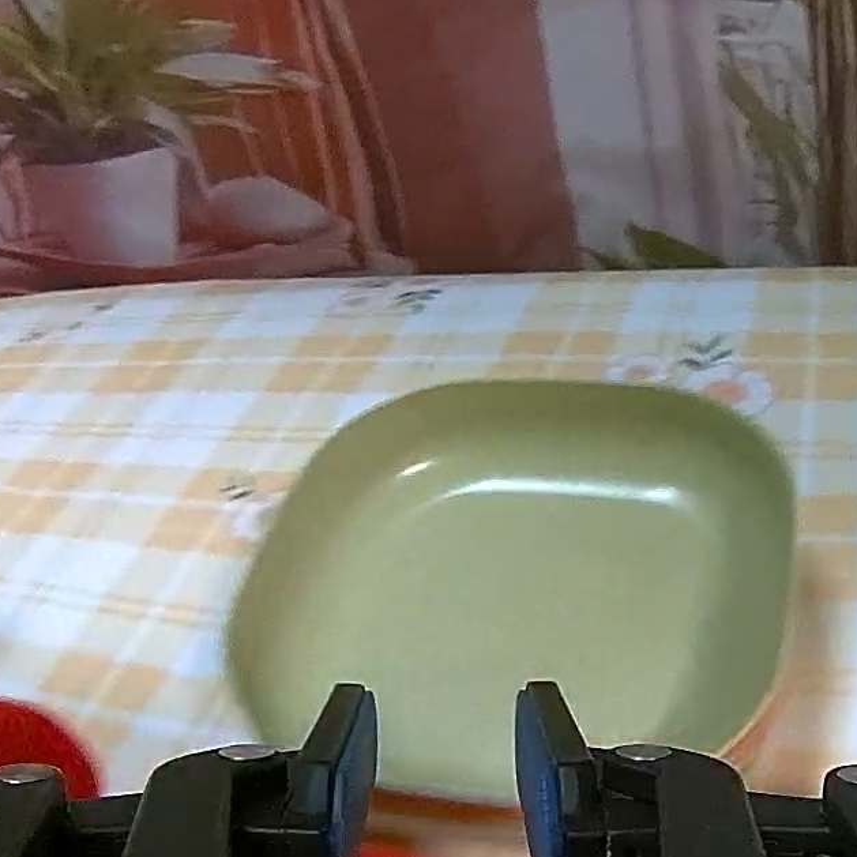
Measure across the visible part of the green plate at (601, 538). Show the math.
Actual size ≈ 15.0 cm
Edges: (245, 578), (787, 605)
Size in pixels = √((787 - 245)² + (605 - 578)²) = 543 px
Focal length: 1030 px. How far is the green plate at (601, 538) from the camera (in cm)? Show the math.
Distance = focal length × actual size / size in pixels = 1030 × 15.0 / 543 = 28.5 cm
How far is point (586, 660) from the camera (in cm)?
28.3
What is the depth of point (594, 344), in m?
0.438
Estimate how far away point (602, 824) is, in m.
0.093
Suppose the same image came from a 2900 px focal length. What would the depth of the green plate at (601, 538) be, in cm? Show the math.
Distance = focal length × actual size / size in pixels = 2900 × 15.0 / 543 = 80.1 cm
